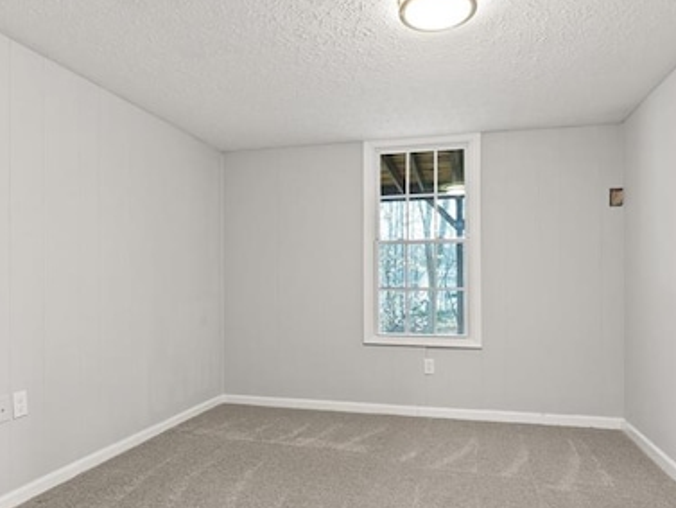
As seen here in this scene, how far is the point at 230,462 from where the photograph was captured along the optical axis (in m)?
3.03

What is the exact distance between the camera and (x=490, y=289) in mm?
4072

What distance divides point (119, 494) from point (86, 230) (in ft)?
5.11

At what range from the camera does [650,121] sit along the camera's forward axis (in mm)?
3233

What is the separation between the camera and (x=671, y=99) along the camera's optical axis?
2.89 m

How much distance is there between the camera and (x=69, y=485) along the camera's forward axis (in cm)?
270

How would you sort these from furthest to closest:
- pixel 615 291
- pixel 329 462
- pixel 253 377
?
pixel 253 377, pixel 615 291, pixel 329 462

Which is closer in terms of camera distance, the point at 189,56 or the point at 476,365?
the point at 189,56

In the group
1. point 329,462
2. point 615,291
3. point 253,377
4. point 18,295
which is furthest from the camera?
point 253,377

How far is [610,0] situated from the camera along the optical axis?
7.21 feet

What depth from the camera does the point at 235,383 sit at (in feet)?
15.1

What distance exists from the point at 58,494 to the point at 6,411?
0.54 meters

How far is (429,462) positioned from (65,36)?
124 inches

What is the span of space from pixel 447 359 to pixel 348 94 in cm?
230

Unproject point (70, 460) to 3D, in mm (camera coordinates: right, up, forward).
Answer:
(-1576, -1225, 2838)

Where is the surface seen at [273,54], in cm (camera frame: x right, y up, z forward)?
(-35, 108, 275)

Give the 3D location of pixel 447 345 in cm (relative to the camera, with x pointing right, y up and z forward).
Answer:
(94, -79, 412)

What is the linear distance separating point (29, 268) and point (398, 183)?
2957 mm

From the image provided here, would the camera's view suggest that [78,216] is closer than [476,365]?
Yes

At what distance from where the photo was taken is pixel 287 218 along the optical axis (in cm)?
457

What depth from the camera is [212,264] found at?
14.9ft

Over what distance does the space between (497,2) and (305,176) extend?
2.57m
